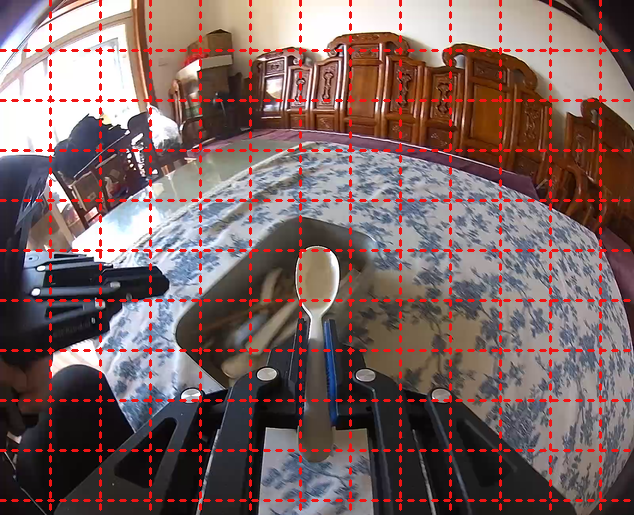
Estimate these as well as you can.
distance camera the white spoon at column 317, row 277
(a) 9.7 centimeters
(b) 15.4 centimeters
(b) 15.4 centimeters
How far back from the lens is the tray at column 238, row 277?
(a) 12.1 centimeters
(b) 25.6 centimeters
(b) 25.6 centimeters
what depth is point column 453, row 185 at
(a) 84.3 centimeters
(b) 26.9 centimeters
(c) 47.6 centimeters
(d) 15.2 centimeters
(c) 47.6 centimeters
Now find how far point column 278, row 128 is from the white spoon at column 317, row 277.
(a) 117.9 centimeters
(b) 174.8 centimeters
(b) 174.8 centimeters
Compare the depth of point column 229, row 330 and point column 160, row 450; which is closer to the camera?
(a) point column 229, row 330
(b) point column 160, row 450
(b) point column 160, row 450
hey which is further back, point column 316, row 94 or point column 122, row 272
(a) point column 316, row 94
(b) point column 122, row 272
(a) point column 316, row 94
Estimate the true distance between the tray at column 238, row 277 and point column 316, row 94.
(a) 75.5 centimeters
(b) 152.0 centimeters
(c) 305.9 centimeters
(b) 152.0 centimeters
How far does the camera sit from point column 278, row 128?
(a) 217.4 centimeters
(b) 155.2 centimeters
(b) 155.2 centimeters
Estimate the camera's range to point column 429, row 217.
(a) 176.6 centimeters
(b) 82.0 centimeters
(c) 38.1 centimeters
(c) 38.1 centimeters
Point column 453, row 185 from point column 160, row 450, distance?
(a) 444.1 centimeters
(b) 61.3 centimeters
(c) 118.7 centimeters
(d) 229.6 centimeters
(b) 61.3 centimeters
